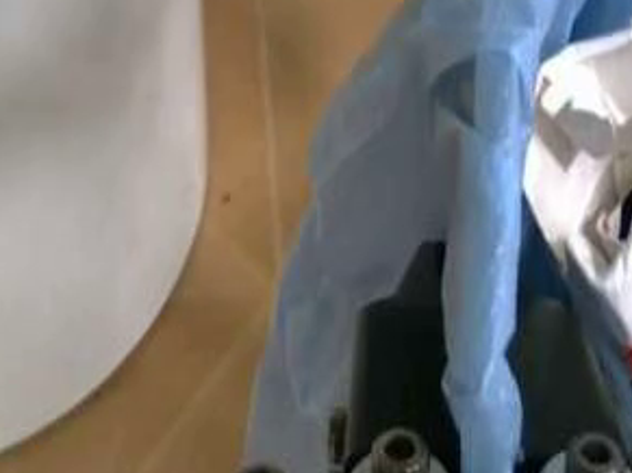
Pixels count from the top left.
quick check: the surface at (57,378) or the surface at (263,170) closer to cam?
surface at (57,378)

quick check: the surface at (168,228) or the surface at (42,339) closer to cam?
surface at (42,339)

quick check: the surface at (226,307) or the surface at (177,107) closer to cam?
surface at (177,107)

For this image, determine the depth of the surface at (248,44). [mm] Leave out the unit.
579

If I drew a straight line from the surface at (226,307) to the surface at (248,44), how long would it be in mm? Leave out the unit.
178

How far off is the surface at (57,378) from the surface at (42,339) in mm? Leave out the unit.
37

